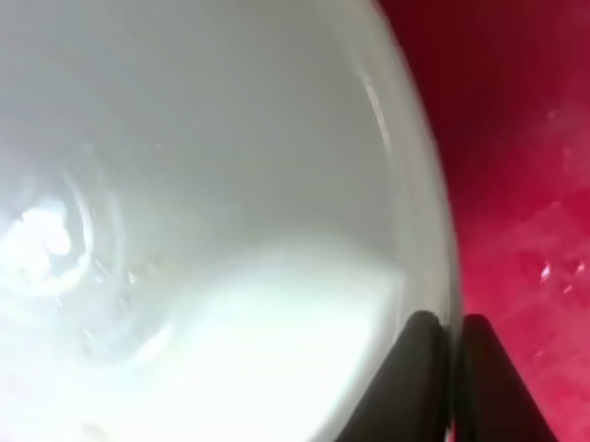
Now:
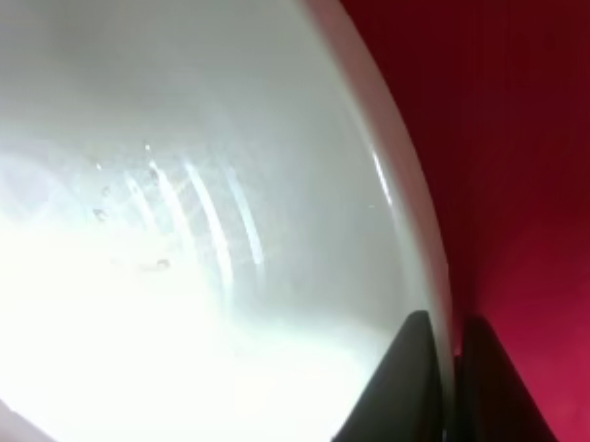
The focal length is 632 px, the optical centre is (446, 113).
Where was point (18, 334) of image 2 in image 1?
out of view
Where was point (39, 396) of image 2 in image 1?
out of view
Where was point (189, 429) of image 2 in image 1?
out of view
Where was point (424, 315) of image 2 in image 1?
on the gripper
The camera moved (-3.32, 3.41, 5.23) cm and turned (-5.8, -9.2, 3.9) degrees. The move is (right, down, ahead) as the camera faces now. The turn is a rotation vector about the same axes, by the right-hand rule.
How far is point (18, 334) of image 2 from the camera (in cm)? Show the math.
In image 1: out of view, so can't triangulate
Depth ≈ 14.1 cm
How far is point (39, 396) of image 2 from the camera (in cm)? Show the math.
In image 1: out of view, so can't triangulate
Depth ≈ 14.6 cm
